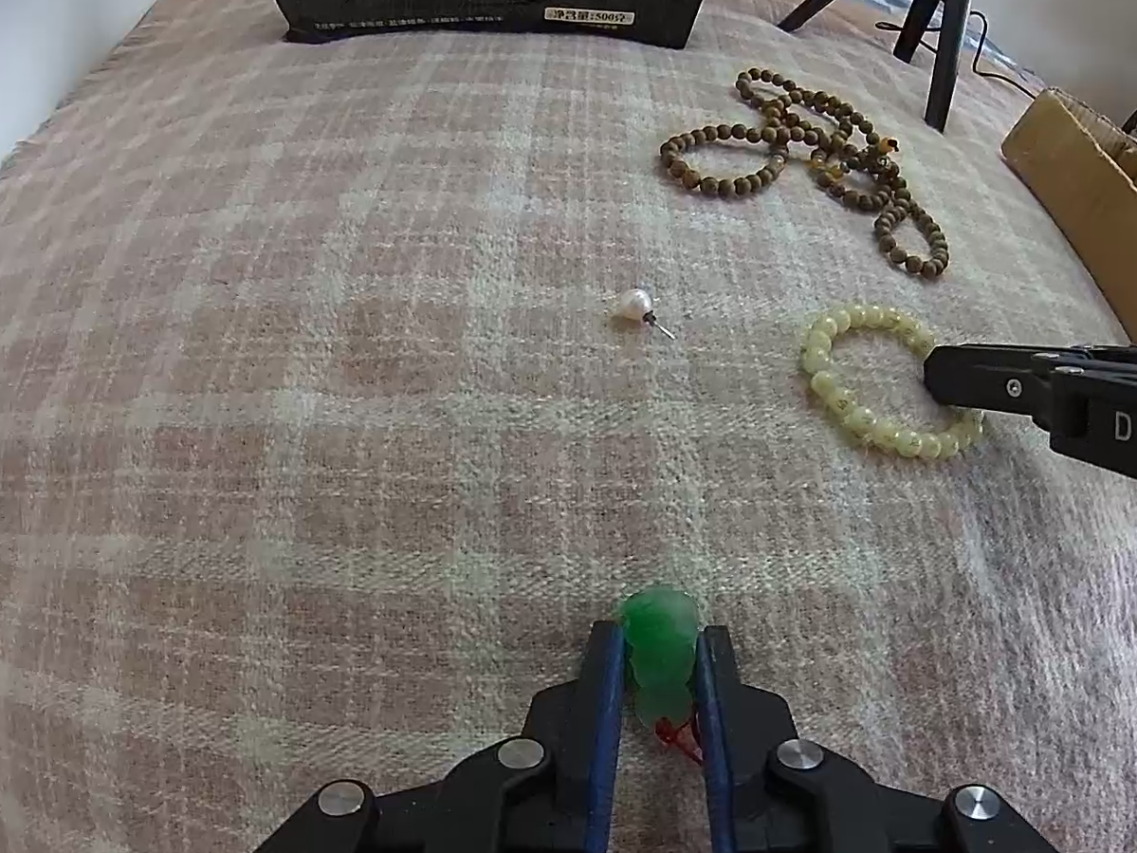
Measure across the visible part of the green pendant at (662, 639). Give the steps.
Physical size ≈ 3.0 cm
Opposite edges: (653, 586), (678, 725)
Size in pixels = √((678 - 653)² + (725 - 586)²) = 141 px
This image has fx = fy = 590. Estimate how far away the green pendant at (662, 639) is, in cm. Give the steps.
Distance = focal length × physical size / size in pixels = 590 × 3.0 / 141 = 12.6 cm
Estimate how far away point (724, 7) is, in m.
0.30
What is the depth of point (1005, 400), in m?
0.14
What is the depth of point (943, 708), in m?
0.13
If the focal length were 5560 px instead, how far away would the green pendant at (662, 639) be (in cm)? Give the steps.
Distance = focal length × physical size / size in pixels = 5560 × 3.0 / 141 = 118.3 cm
